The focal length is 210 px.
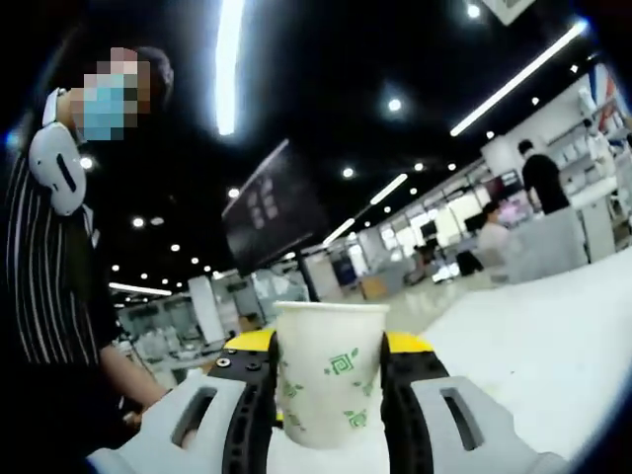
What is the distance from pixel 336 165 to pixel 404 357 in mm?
3446

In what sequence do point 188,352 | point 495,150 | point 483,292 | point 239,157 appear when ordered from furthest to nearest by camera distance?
point 495,150 > point 239,157 > point 188,352 > point 483,292

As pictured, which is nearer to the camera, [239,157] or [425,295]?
[239,157]

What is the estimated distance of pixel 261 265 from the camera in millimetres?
802

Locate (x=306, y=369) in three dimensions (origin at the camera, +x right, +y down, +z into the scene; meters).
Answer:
(-0.010, 0.067, 0.093)

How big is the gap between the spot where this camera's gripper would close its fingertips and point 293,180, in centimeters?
58.3

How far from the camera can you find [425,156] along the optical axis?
12.317 feet

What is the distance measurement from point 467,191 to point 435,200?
0.971m

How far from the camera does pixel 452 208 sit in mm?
4858

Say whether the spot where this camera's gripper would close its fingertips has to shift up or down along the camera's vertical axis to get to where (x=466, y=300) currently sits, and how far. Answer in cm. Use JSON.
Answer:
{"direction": "down", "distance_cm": 26.2}

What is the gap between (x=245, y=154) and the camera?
7.502 ft

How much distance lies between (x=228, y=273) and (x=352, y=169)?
493.4cm

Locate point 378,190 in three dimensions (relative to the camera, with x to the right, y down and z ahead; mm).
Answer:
(1236, -1195, 4758)

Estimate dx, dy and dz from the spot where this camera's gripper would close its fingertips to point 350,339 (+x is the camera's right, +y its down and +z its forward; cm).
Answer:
(0.0, -0.6, -3.2)

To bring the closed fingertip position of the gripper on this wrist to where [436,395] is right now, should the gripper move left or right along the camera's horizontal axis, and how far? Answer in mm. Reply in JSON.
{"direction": "right", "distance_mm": 28}

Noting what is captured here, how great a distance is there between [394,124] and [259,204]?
9.143ft

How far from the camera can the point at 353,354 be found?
0.310 ft

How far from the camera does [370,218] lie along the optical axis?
5.883 m

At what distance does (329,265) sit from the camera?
20.467 feet

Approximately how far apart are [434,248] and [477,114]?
10.770 ft

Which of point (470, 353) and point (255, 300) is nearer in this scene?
point (470, 353)

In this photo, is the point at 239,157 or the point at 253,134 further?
the point at 239,157

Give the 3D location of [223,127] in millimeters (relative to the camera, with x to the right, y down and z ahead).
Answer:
(-893, -981, 1473)

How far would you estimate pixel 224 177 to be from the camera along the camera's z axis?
8.172 feet

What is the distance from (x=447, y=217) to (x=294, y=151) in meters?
5.457

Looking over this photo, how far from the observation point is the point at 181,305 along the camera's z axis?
16.886 ft

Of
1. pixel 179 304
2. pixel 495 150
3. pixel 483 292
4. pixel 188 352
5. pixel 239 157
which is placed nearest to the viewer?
pixel 483 292
